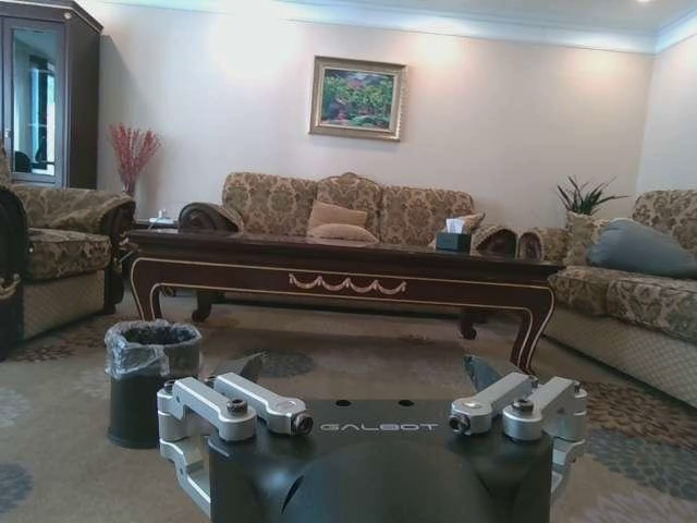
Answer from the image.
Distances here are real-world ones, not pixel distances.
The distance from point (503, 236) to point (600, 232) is 59 cm.
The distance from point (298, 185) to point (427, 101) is 138 cm.
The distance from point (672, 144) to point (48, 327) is 452 cm.
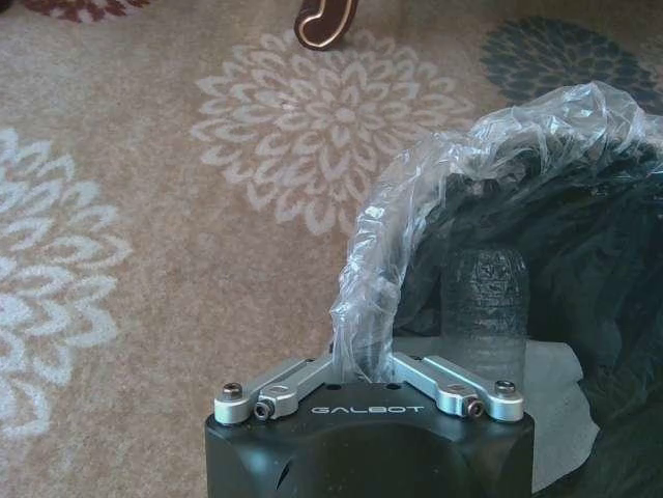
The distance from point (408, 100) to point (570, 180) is 53 cm.
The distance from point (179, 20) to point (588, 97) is 71 cm.
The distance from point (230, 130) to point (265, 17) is 28 cm.
